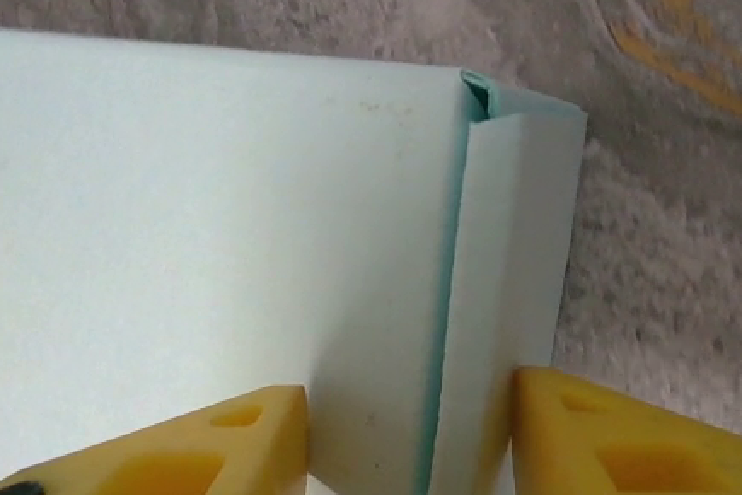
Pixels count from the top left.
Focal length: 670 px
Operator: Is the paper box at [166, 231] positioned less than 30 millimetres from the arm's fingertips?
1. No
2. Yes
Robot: 1.
